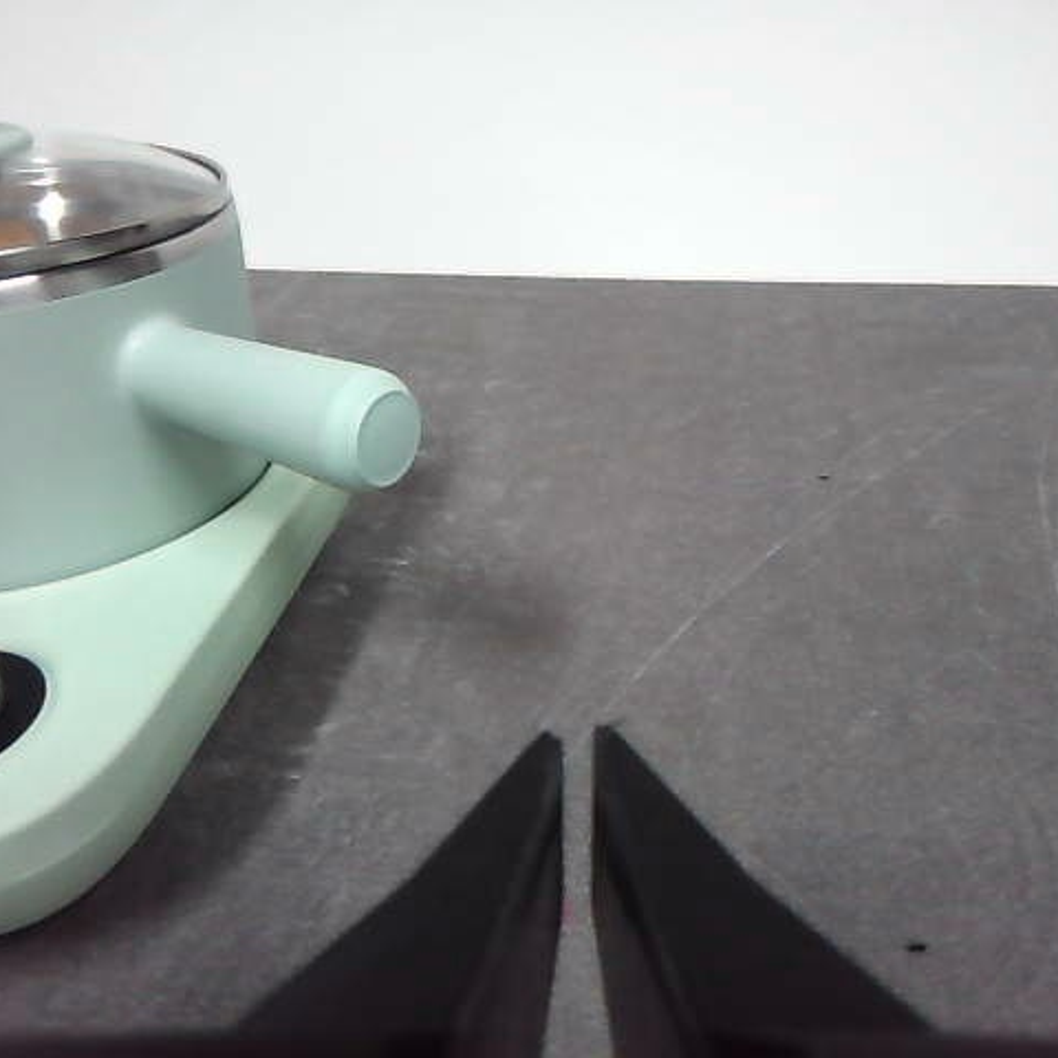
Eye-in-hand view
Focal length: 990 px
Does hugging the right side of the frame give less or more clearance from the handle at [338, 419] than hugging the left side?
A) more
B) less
A
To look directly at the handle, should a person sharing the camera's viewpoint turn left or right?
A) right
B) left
B
